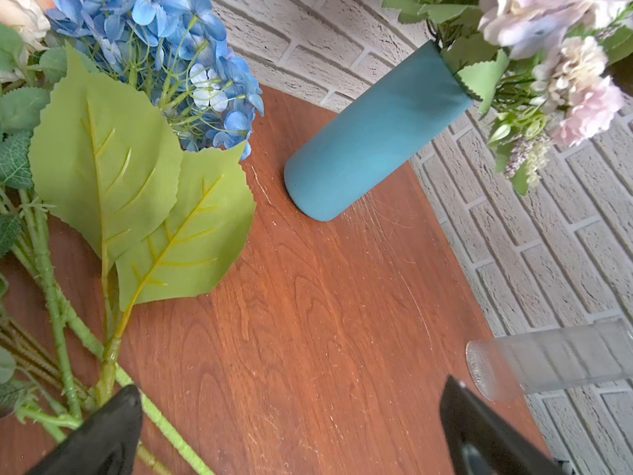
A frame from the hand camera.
Q: To move the blue hydrangea off the picture by the shortest route, should it be slid left or right?
A: Left.
Q: Camera's-eye view: which sideways move, left or right, would risk hitting the blue vase?
A: Right.
Q: A crop window starts centred on the image; to bring it closer to the blue hydrangea, should it slide right or left?
A: Left.
Q: The gripper is over the flower at (x=596, y=101) and must go to the blue vase. Which way across the image should it move, left or right?
A: Left.
